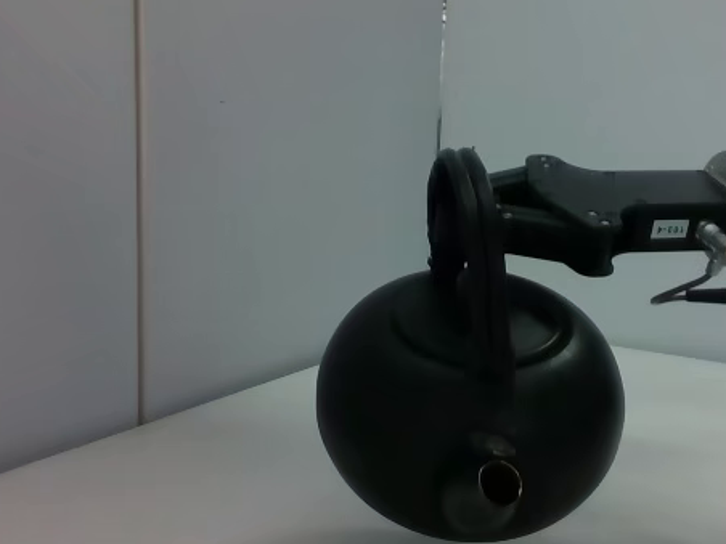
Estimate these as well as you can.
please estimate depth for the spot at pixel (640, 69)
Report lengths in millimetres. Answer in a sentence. The distance from the camera to the spot at pixel (640, 69) is 868 millimetres.
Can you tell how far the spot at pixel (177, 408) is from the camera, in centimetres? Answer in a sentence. Looking through the camera, the spot at pixel (177, 408) is about 68.3 centimetres away.
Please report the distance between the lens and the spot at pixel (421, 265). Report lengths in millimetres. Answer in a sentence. The spot at pixel (421, 265) lies at roughly 969 millimetres from the camera.
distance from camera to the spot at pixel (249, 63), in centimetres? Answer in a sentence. Along the camera's viewing axis, the spot at pixel (249, 63) is 70.8 centimetres out.
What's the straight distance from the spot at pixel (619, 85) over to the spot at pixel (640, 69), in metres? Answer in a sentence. As the crow flies, the spot at pixel (619, 85) to the spot at pixel (640, 69) is 0.023 metres.
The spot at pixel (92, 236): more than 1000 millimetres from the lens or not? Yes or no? no
